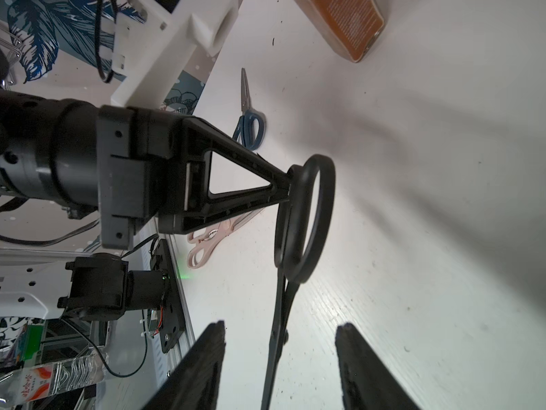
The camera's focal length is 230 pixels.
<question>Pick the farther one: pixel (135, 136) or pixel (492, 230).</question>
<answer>Pixel (492, 230).</answer>
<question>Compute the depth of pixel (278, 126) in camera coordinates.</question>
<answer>29.4 centimeters.</answer>
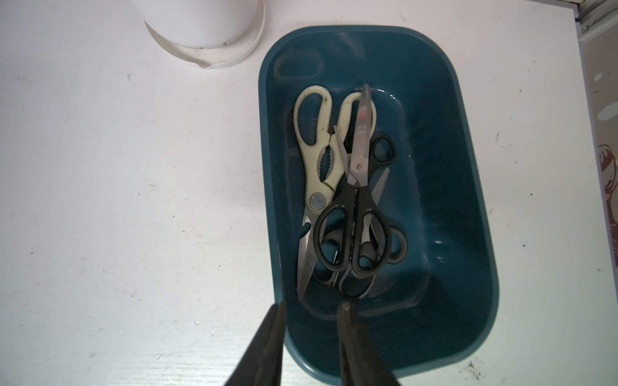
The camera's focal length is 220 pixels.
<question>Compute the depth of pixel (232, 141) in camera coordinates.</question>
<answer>21.5 centimeters.</answer>
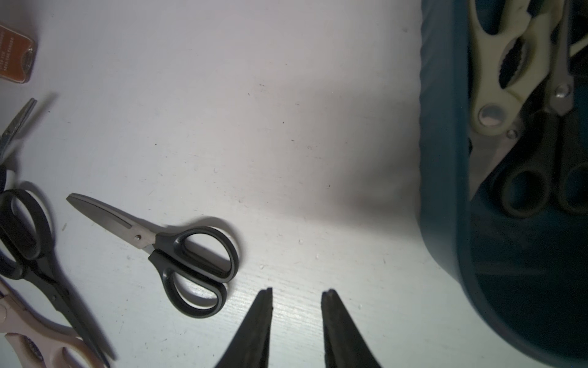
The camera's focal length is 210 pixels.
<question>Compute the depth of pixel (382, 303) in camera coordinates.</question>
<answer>15.5 centimeters.</answer>
